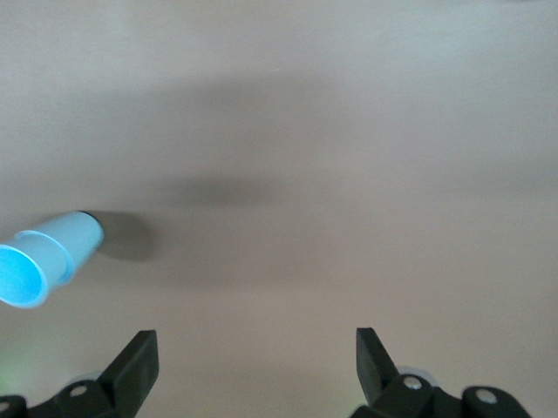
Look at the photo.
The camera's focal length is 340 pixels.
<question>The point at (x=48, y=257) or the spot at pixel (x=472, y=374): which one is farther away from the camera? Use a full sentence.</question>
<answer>Of the point at (x=48, y=257) and the spot at pixel (x=472, y=374), the more distant from the viewpoint is the spot at pixel (x=472, y=374).</answer>
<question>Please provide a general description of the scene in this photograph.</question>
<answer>The photograph shows a plain, pale surface on which a cup-like object lies on its side near the left edge. Two dark gripper fingers extend into view from the bottom of the image. Soft shadows fall across the otherwise empty surface.</answer>
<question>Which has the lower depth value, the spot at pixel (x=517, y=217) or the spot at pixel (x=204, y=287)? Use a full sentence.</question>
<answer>Of the spot at pixel (x=517, y=217) and the spot at pixel (x=204, y=287), nearest the camera position is the spot at pixel (x=517, y=217).</answer>
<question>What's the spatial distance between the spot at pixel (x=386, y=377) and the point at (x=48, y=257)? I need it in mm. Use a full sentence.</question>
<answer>distance from the spot at pixel (x=386, y=377) to the point at (x=48, y=257) is roughly 397 millimetres</answer>
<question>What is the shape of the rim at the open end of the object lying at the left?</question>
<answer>The rim is round.</answer>
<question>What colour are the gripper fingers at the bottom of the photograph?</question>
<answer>The gripper fingers are black.</answer>
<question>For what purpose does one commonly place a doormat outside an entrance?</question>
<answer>A doormat allows people to wipe dirt and moisture from their shoes before entering.</answer>
